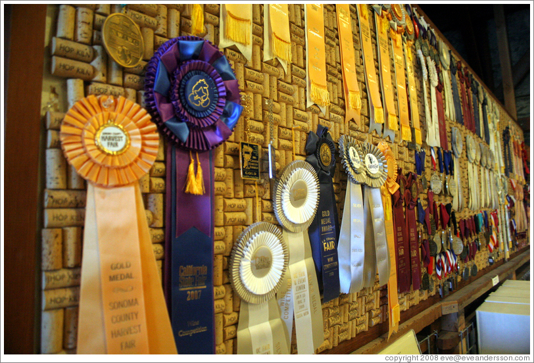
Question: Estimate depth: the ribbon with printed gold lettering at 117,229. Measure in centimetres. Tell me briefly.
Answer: 51.0 cm or so.

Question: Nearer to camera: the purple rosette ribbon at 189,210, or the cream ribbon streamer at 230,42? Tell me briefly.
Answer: That's the purple rosette ribbon.

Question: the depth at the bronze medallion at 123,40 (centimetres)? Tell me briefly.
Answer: The bronze medallion at 123,40 sits about 55.2 cm away.

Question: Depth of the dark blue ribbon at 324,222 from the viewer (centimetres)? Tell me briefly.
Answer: 83.4 cm from the camera.

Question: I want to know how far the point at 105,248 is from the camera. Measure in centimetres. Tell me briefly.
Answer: About 50.1 cm.

